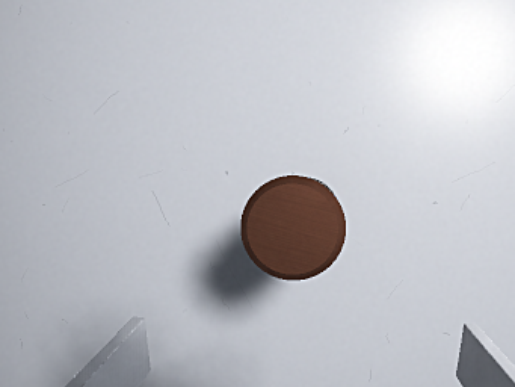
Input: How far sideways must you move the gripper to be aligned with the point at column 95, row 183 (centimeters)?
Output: 19 centimeters to the left
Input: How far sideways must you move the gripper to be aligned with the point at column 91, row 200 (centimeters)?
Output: 20 centimeters to the left
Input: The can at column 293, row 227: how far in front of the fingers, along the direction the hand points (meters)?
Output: 0.11 meters
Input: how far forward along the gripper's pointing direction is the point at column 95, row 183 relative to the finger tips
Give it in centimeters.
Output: 25 centimeters
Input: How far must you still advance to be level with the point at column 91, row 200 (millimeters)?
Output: 249 millimeters
